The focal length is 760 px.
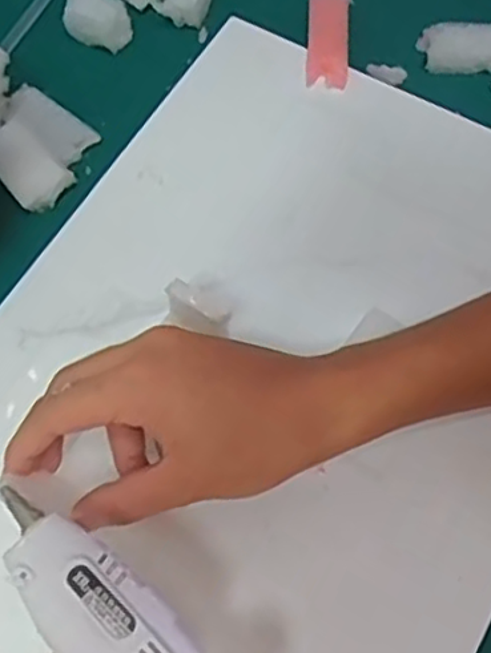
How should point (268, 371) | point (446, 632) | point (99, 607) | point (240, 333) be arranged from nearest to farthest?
point (99, 607), point (268, 371), point (446, 632), point (240, 333)

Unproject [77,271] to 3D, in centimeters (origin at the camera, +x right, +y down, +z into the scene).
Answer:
(-9.1, -3.1, 43.4)

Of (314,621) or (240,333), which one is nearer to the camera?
(314,621)

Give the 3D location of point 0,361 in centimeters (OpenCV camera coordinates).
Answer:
(-12.7, 1.7, 42.3)

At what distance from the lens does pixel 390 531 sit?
1.223ft

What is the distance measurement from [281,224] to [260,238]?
15 mm

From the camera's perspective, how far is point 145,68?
1.600ft

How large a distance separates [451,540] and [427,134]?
0.229 metres

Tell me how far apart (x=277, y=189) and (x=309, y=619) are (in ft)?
0.758

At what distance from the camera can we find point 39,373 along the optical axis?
0.420m

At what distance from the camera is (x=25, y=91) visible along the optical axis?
18.82 inches

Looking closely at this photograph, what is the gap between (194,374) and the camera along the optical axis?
31.4 centimetres

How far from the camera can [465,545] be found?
1.207ft

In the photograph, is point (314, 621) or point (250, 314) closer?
point (314, 621)

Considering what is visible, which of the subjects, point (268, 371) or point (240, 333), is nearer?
point (268, 371)

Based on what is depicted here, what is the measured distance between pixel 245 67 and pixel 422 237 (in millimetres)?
160

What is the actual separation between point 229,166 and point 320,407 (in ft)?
0.623

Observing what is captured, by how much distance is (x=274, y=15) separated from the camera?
0.481 meters

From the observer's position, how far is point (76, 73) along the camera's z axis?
482 millimetres

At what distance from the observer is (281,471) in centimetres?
32.3

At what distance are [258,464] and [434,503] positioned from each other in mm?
107

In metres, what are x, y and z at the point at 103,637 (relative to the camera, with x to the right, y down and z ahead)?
(-0.048, 0.107, 0.281)

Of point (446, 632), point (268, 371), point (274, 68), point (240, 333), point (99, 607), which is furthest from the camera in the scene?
point (274, 68)
